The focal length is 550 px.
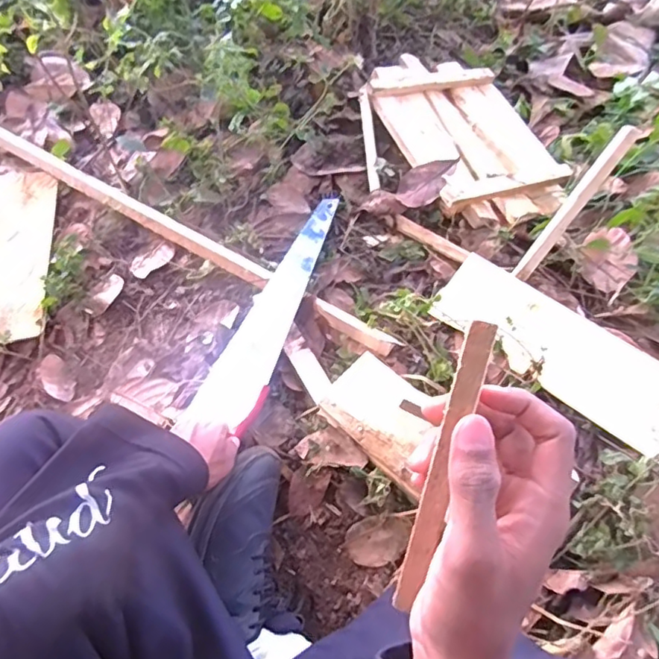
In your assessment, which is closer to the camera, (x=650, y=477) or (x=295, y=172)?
(x=650, y=477)

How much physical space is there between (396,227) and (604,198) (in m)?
0.316

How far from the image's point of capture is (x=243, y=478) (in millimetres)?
581

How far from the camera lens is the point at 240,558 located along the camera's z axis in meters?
0.557

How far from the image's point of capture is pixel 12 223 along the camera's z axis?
0.853 meters

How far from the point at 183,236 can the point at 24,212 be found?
262mm

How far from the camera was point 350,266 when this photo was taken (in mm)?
789

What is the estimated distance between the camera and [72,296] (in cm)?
79.5

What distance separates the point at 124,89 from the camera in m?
0.990

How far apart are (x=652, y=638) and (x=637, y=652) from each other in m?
0.029

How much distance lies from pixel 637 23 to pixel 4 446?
4.262ft

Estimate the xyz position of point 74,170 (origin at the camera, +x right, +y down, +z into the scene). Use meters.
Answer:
(-0.410, -0.256, 0.888)

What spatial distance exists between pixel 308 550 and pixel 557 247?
545mm

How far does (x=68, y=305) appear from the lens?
792mm

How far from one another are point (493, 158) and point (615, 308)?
0.330 meters

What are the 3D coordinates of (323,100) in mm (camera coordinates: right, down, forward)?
(-10, -363, 875)

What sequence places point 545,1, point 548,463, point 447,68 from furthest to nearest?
point 545,1 → point 447,68 → point 548,463

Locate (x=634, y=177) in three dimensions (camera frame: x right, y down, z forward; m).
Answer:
(0.472, -0.235, 0.857)

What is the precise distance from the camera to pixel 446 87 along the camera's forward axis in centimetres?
94.4

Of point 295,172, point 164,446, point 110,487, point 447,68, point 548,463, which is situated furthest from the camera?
point 447,68

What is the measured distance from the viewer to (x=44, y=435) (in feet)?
1.566

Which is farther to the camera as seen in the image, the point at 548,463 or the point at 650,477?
the point at 650,477

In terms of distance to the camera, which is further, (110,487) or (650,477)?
(650,477)
